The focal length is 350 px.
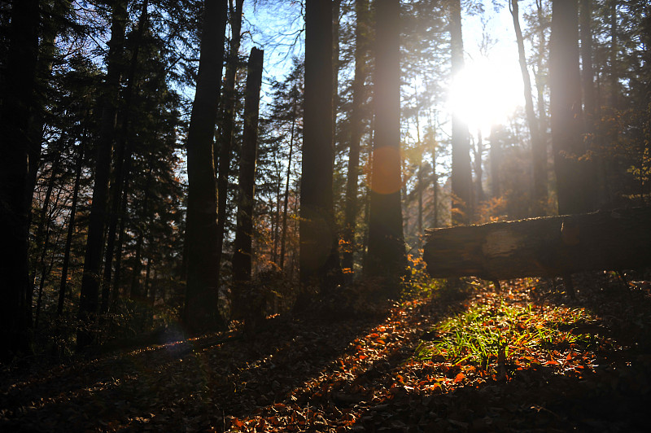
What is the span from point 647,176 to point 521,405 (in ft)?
31.0

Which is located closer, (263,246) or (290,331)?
(290,331)

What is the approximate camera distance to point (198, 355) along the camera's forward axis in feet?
17.9

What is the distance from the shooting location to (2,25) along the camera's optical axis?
257 inches

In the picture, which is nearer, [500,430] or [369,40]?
[500,430]

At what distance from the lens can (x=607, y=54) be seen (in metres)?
19.2

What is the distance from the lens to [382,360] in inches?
199

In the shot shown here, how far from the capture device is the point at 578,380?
334 centimetres

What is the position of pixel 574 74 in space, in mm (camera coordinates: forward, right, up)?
(9414, 6686, 3807)

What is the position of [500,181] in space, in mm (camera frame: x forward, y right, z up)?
(33469, 16635, 3296)

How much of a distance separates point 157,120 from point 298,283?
396 inches

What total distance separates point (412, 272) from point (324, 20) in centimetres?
644

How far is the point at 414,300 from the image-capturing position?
28.1 ft

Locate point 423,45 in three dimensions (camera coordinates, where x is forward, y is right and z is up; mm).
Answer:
(14609, 4079, 7126)

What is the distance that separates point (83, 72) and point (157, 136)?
6398mm

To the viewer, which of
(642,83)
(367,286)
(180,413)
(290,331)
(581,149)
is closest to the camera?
(180,413)

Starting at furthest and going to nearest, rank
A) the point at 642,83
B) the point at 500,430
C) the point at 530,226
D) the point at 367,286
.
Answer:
the point at 642,83 → the point at 367,286 → the point at 530,226 → the point at 500,430

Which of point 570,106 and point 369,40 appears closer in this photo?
point 570,106

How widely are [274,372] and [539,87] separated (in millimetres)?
28495

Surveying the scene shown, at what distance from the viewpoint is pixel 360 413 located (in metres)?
3.59

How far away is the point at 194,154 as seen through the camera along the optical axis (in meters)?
7.80

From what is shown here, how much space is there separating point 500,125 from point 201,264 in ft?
109

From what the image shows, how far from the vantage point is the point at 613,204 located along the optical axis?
9.57 meters
